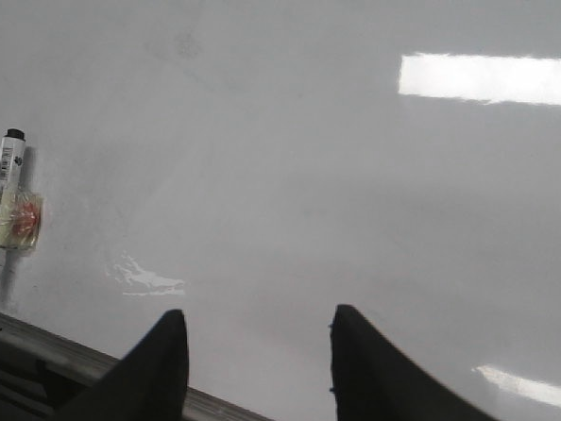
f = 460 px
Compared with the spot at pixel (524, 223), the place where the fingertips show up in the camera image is lower.
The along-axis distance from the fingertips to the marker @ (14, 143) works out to 0.27 m.
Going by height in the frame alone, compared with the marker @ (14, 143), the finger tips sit lower.
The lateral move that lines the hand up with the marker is 0.19 m to the left.
